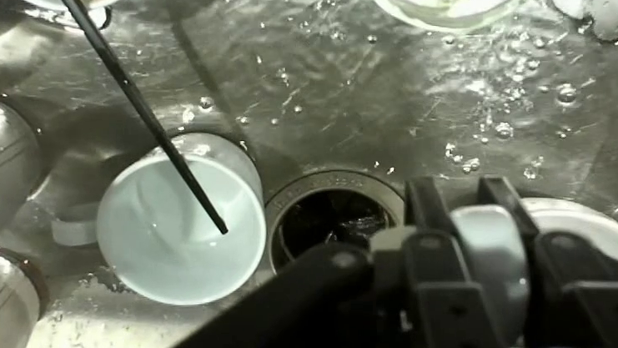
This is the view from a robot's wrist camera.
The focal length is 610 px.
Work out whether the spot at pixel (253,73) or the spot at pixel (334,279) is the more distant one.
A) the spot at pixel (334,279)
B) the spot at pixel (253,73)
Answer: B
I want to know how far the spot at pixel (499,64) is from the spot at pixel (59,336).
A) 21.3 cm
B) 13.3 cm
C) 34.1 cm
D) 8.3 cm
Answer: C
Which of the spot at pixel (214,347) and the spot at pixel (59,336) is at the front, depth-wise?
A) the spot at pixel (214,347)
B) the spot at pixel (59,336)
Answer: A
Estimate the real-world distance between the spot at pixel (33,345) and the spot at pixel (404,128).
A) 29.0 cm
B) 43.5 cm
Answer: A
